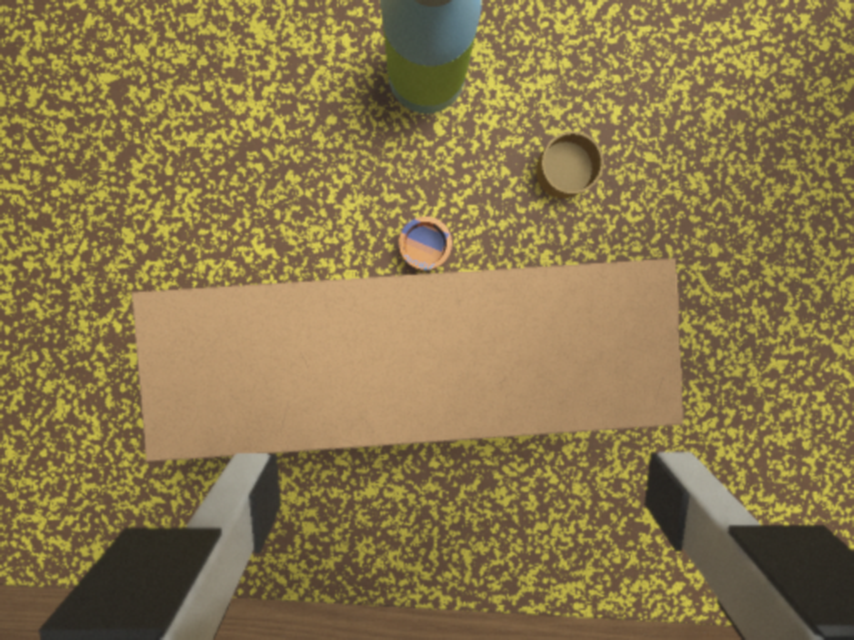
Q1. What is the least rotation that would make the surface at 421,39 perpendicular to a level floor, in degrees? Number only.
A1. 26

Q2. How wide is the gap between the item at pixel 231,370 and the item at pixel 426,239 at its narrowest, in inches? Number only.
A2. 0.3

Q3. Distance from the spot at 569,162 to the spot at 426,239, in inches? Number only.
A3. 4.2

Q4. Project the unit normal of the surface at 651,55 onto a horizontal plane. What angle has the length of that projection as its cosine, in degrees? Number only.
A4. 90

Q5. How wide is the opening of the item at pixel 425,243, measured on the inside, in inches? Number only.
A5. 1.1

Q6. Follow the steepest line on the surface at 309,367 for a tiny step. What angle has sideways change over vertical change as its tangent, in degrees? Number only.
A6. 90

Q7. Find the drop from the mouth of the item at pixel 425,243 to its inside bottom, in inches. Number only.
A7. 0.6

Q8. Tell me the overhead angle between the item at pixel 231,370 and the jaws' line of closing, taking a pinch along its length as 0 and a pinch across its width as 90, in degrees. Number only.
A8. 4

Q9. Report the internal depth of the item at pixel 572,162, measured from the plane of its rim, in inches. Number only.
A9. 0.7

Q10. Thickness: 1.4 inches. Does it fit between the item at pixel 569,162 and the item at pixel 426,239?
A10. yes

